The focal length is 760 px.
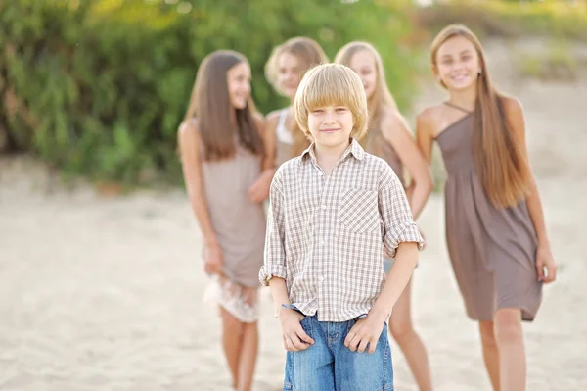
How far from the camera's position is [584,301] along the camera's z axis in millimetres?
5609

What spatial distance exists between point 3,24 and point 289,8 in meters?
3.68

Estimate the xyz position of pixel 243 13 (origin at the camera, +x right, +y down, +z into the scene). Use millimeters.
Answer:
(-645, -2331, 9727)

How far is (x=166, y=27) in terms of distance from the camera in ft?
32.7

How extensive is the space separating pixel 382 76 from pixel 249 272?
1.14 meters

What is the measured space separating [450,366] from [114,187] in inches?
269

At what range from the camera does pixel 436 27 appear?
696 inches

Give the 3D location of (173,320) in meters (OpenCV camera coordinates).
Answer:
(-0.86, 0.90, 5.45)

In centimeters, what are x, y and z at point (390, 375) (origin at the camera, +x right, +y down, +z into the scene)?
(29, 54, 226)

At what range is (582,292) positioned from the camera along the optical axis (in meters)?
5.84

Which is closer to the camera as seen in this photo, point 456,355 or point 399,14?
point 456,355

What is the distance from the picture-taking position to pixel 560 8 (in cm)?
1880

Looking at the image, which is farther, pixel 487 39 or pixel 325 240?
pixel 487 39

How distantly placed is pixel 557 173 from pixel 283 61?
31.3 ft

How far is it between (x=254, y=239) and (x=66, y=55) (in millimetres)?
7256

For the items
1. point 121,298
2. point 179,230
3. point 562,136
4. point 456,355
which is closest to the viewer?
point 456,355

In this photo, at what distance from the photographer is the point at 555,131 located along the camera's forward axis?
14195 mm

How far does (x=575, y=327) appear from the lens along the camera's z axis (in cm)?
499

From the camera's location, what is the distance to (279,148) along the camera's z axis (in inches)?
144

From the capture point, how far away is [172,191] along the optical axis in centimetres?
1030

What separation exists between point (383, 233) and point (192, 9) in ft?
26.9

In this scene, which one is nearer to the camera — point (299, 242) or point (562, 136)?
point (299, 242)

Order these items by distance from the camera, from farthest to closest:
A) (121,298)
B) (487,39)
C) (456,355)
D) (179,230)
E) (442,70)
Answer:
(487,39), (179,230), (121,298), (456,355), (442,70)
